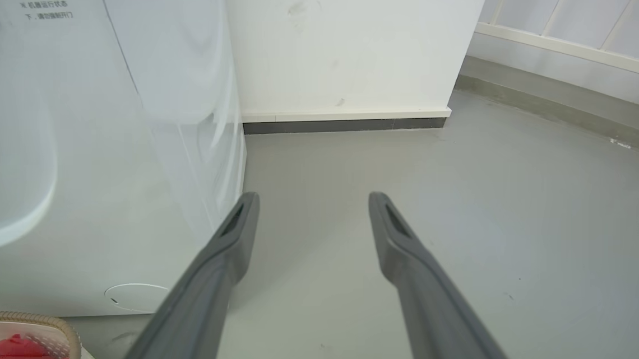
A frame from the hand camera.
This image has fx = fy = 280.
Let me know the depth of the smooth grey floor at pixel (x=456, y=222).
683mm
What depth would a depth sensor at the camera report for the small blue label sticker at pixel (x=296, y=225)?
I can't tell, because I don't see any small blue label sticker.
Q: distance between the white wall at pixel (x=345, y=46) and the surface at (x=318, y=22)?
99mm
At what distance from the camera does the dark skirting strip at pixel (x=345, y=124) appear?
944mm
